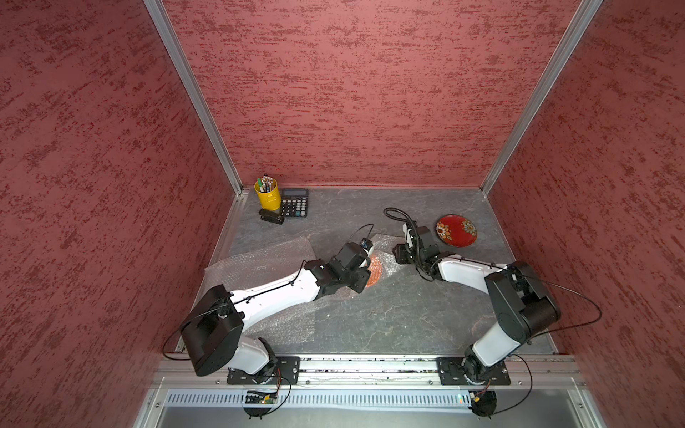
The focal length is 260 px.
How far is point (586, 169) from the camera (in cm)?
74.1
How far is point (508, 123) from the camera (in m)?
1.010
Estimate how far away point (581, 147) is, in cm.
76.1
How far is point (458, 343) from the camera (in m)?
0.814
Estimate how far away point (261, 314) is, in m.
0.477
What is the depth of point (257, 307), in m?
0.462
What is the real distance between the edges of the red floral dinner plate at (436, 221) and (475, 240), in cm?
16.3
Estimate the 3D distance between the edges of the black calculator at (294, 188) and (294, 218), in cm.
14.9
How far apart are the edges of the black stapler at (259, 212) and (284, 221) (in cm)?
11.6
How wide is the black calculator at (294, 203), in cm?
12.8
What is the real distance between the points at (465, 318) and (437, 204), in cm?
50.3
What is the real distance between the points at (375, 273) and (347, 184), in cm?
50.7
